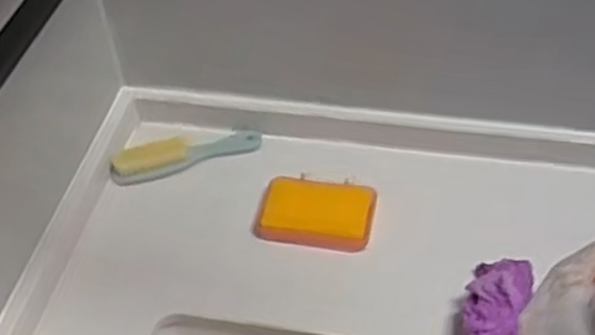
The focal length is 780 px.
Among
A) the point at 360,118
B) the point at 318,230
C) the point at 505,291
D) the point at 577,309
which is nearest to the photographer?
the point at 577,309

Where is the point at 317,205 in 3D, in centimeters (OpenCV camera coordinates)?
(2.0, 3.8, 78.3)

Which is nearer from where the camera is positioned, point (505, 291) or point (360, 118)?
point (505, 291)

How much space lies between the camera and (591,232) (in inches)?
34.08

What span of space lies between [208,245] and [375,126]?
23.6cm

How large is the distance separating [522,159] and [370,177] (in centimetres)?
16.9

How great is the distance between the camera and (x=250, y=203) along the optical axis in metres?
0.902

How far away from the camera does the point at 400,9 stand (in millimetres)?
837

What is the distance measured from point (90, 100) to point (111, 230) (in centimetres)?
15.5

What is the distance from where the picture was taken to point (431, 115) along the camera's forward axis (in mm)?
840

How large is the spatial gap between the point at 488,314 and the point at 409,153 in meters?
0.248

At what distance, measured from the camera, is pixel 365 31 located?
0.870 m

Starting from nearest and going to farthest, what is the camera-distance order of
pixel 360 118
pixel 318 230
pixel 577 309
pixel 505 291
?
pixel 577 309, pixel 505 291, pixel 318 230, pixel 360 118

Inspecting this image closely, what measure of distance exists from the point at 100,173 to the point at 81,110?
0.090 m

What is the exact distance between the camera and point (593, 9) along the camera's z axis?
0.740 metres

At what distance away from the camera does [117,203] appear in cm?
85.0

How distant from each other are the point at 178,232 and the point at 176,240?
10 millimetres

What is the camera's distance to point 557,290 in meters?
0.444

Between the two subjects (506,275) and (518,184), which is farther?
(518,184)

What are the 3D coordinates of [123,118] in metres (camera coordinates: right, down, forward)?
(-0.202, -0.057, 0.916)

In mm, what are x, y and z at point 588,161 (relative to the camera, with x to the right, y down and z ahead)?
(307, -6, 825)

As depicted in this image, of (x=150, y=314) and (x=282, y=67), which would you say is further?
(x=282, y=67)

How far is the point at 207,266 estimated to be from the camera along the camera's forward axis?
35.70 inches
